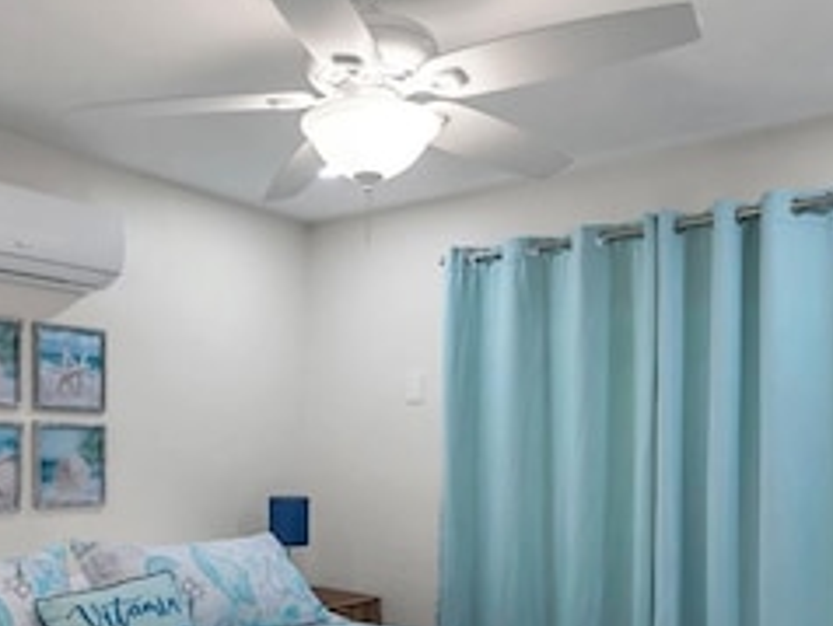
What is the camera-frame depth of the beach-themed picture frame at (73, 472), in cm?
348.4
